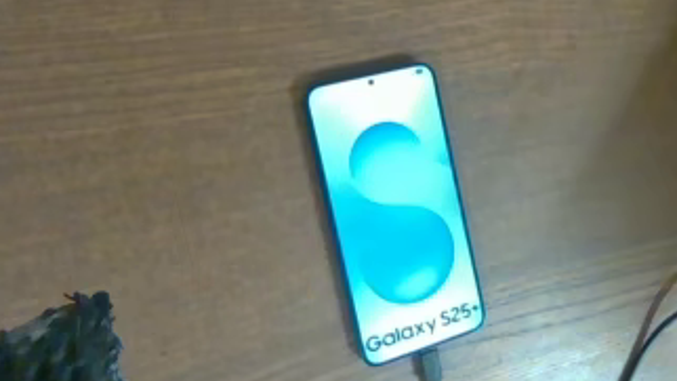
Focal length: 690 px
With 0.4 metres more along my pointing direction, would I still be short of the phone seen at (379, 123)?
No
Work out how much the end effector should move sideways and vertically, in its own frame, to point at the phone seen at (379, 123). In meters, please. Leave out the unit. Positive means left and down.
(0.034, 0.102)
